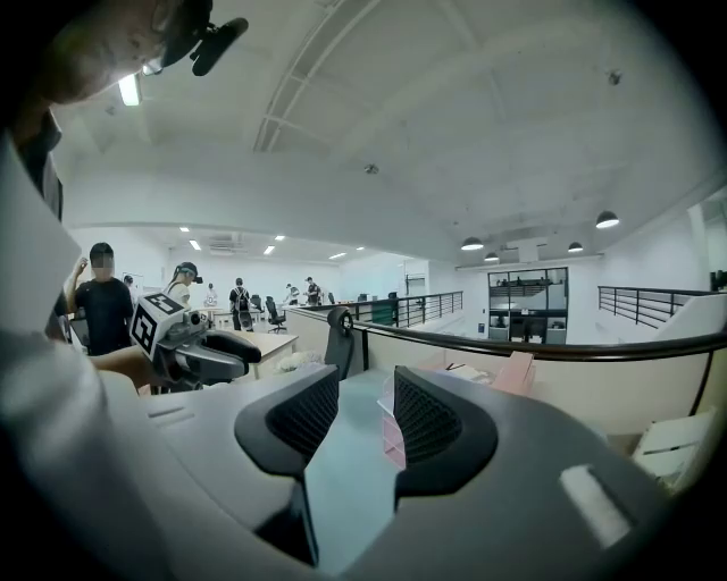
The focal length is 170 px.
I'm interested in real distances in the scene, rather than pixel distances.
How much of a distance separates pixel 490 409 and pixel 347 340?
0.998 meters

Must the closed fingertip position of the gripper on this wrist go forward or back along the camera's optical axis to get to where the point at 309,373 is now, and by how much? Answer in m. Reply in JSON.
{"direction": "back", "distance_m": 0.020}

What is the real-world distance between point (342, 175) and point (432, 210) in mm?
2470

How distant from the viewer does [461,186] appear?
312.7cm

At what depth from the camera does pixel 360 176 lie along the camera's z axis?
308.9cm

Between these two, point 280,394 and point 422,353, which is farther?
point 422,353

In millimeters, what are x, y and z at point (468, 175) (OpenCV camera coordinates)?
(2064, -2186, 2784)

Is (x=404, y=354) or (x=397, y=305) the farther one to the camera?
(x=397, y=305)

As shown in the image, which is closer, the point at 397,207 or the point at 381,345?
the point at 381,345

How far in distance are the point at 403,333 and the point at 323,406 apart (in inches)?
38.03

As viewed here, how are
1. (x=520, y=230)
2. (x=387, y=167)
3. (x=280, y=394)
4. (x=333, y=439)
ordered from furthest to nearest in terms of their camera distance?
(x=520, y=230) > (x=387, y=167) > (x=333, y=439) > (x=280, y=394)

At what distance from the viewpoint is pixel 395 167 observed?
2.781 m

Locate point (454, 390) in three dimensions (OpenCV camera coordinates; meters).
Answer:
(0.042, 0.050, 0.067)

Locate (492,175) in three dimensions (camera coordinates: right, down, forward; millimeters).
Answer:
(2578, -2216, 2652)

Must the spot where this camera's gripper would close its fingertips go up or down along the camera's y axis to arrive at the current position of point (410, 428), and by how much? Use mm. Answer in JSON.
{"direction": "down", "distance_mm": 30}

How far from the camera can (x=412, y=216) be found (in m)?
3.998

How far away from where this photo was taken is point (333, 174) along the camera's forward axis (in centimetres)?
278.2

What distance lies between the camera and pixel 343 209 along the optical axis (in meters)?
2.993

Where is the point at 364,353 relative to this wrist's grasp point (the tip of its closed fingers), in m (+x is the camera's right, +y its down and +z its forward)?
(-0.003, 0.422, 1.010)

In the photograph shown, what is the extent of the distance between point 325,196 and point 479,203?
3.685m

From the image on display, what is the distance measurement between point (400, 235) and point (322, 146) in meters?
2.453

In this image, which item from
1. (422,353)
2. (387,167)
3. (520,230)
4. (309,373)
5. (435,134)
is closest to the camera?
(309,373)

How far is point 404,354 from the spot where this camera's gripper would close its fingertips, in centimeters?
89.7

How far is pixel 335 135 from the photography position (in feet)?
6.761

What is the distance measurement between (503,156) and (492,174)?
0.500m

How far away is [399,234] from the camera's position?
3.853 metres

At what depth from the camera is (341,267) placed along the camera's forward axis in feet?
20.039
